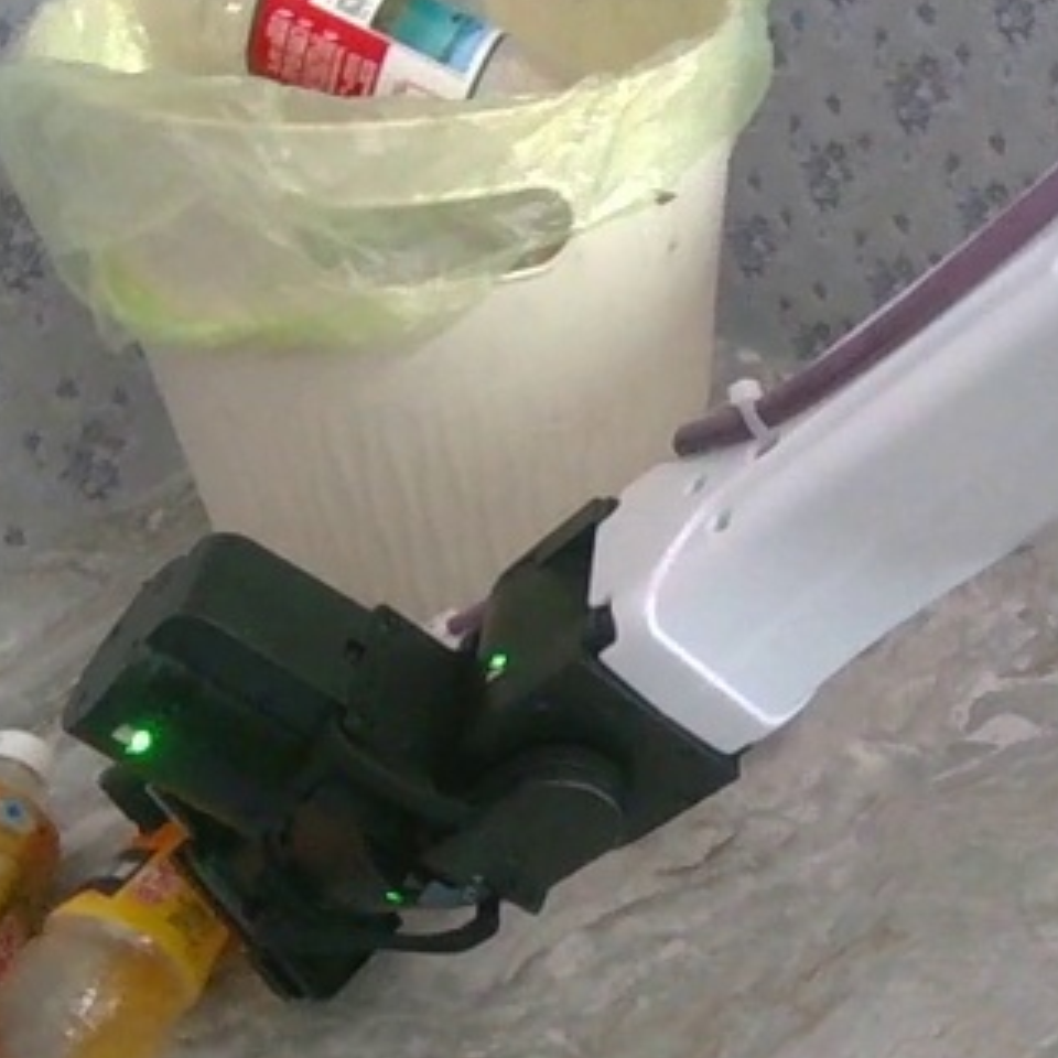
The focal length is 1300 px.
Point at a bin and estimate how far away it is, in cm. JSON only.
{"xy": [424, 319], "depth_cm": 42.8}
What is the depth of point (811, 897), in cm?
54.4
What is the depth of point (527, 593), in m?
0.352
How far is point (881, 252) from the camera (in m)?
0.874
